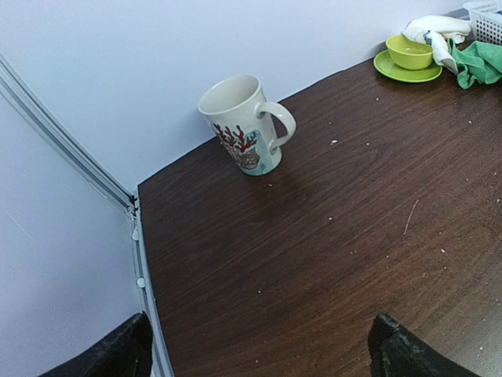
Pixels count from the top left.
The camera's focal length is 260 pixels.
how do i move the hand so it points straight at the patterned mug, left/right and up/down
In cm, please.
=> left: 3.0 centimeters; up: 5.8 centimeters
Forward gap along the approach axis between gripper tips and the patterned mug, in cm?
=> 26.3 centimeters
